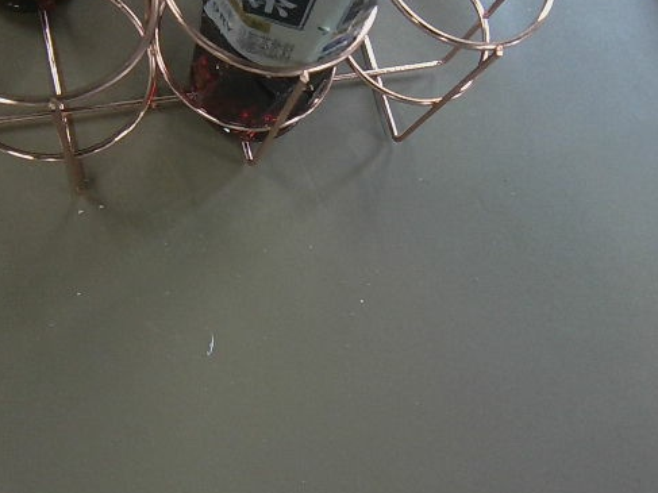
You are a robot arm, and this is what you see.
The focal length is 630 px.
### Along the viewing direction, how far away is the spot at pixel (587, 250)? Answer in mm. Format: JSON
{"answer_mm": 396}

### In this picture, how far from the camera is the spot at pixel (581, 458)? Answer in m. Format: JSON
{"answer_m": 0.367}

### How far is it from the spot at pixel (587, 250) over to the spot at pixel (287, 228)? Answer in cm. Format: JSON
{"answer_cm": 19.2}

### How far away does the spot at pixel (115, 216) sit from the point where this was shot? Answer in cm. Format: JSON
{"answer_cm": 31.5}

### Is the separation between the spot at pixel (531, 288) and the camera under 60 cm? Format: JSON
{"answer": true}

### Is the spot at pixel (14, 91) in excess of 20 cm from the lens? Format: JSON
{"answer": true}

